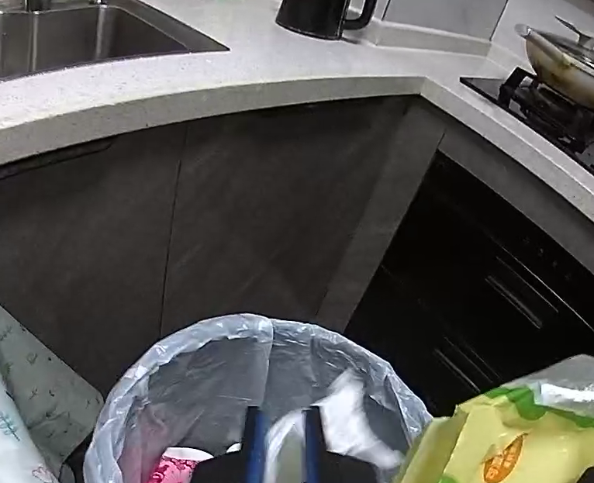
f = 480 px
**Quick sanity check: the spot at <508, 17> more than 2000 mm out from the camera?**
No

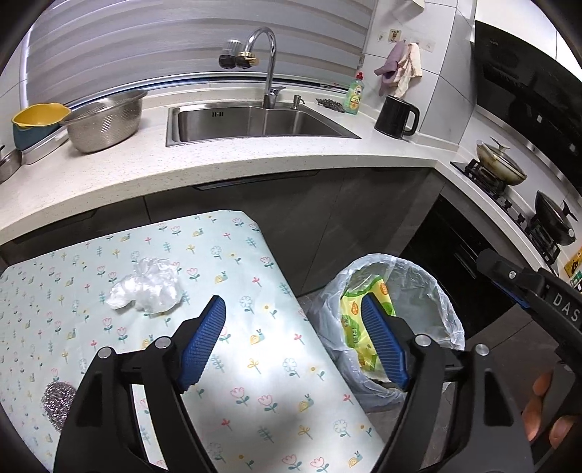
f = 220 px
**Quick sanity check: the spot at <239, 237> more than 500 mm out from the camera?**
No

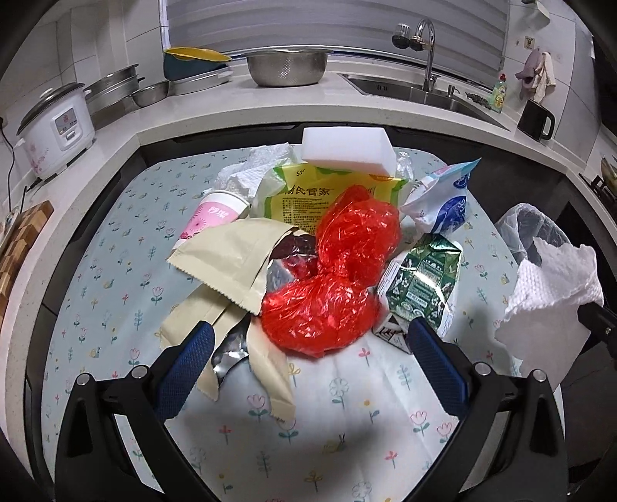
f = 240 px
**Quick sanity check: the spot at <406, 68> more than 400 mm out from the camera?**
Yes

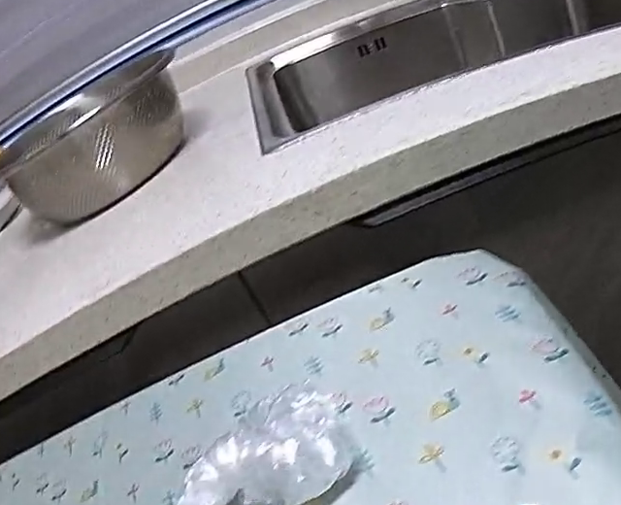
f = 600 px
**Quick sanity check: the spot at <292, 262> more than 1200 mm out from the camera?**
No

